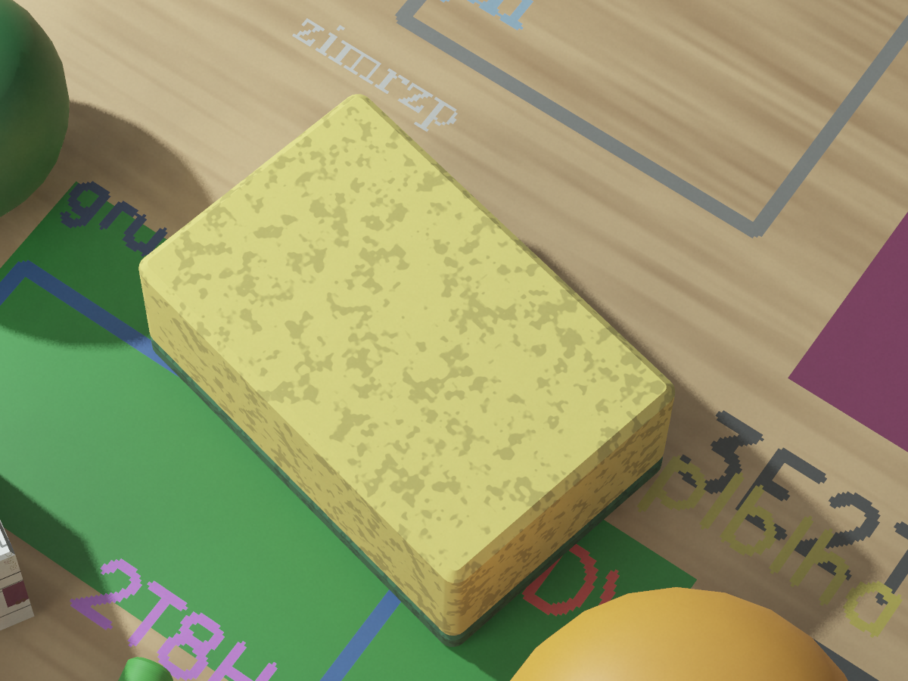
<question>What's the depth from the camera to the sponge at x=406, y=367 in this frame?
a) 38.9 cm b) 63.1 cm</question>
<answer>b</answer>
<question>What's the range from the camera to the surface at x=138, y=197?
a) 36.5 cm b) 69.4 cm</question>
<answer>b</answer>
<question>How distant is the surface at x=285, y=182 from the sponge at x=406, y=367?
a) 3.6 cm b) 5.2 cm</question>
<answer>b</answer>
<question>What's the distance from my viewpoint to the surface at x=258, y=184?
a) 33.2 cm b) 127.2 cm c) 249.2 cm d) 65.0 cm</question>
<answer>d</answer>
